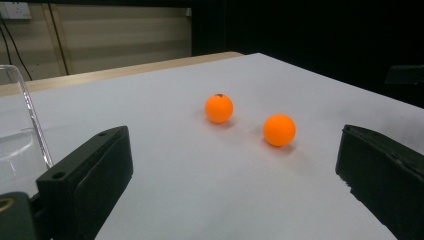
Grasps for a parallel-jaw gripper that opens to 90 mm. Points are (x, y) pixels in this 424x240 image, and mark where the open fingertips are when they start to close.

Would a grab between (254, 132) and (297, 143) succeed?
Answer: Yes

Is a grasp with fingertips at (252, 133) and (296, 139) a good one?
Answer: Yes

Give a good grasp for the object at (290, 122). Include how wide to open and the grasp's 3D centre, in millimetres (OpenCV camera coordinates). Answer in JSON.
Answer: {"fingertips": [[254, 133], [298, 145]], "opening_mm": 56, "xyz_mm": [81, 24, 275]}

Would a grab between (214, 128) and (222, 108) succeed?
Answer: Yes

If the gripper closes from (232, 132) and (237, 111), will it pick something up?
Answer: No

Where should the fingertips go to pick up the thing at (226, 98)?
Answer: [[193, 107], [239, 130]]

